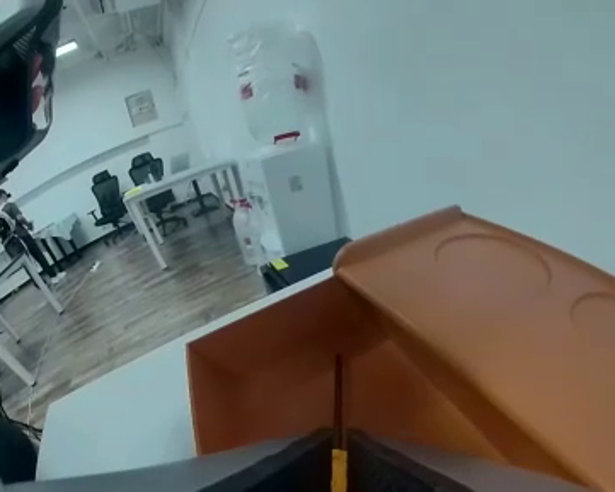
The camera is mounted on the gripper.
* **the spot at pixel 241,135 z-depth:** 2.03 meters
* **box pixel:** 551,356
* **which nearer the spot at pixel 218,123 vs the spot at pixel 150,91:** the spot at pixel 218,123
